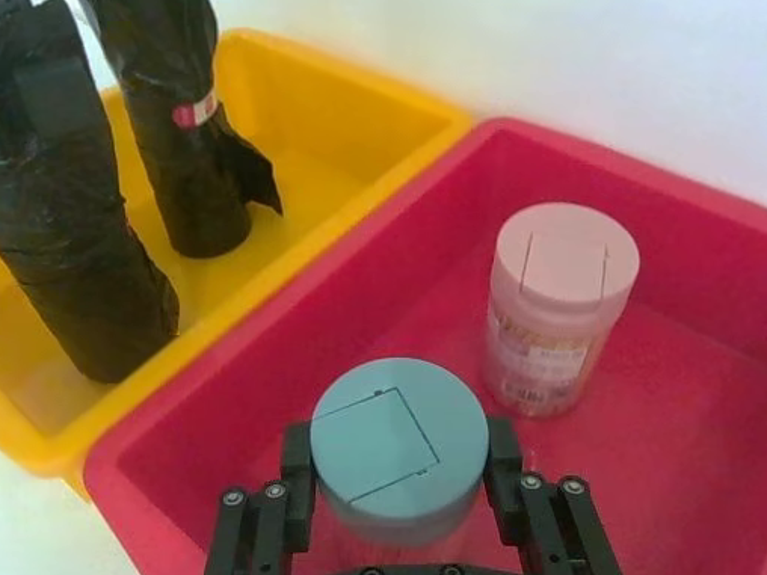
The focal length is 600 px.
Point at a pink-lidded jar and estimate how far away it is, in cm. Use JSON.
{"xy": [554, 304], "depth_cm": 19.8}
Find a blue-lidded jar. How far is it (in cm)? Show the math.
Position in the image: (396, 438)
Endpoints: (310, 445), (488, 445)
Size in the image = 488 − 310 = 178 px
Physical size ≈ 4.6 cm
Depth = focal length × physical size ÷ size in the image = 600 × 4.6 ÷ 178 = 15.5 cm
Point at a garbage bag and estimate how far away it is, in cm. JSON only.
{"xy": [79, 266], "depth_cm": 21.4}
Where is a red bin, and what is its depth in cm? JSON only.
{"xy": [163, 424], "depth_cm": 18.6}
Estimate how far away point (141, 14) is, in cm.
22.1
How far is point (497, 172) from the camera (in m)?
0.294
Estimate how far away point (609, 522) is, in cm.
22.9
